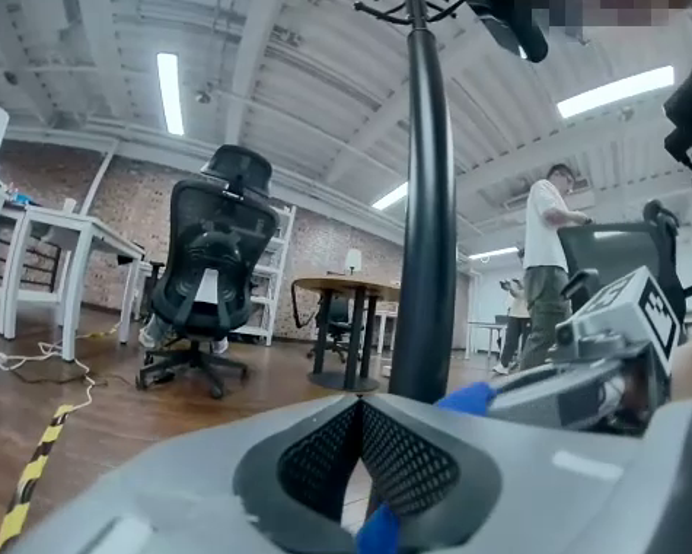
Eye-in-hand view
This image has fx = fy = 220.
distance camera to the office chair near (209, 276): 38 in
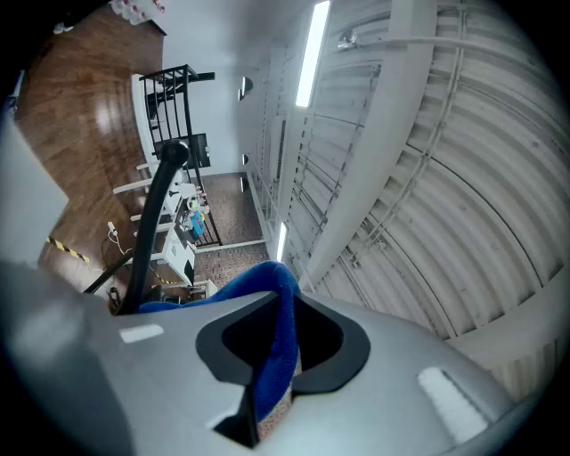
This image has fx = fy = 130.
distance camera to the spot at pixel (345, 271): 70 in
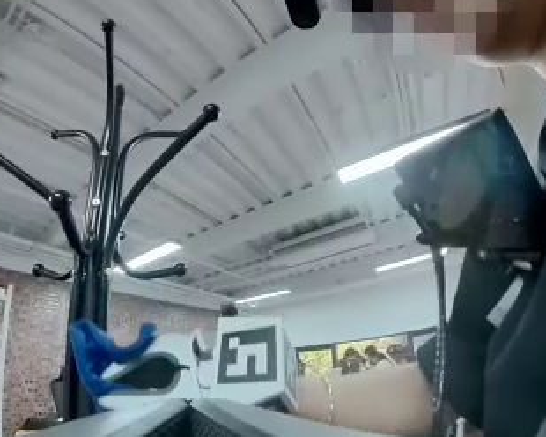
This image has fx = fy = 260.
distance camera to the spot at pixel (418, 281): 187 in
